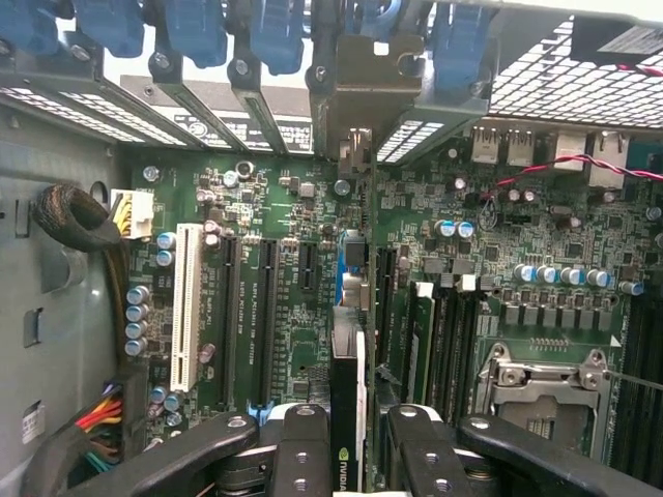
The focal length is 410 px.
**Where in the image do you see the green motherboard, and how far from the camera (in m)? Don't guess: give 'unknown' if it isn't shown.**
(497, 238), 0.22 m

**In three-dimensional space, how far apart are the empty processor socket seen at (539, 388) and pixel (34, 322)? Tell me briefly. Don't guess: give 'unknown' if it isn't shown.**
Best guess: 0.24 m.

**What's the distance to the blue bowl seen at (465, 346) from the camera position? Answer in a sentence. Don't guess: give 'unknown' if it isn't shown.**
unknown

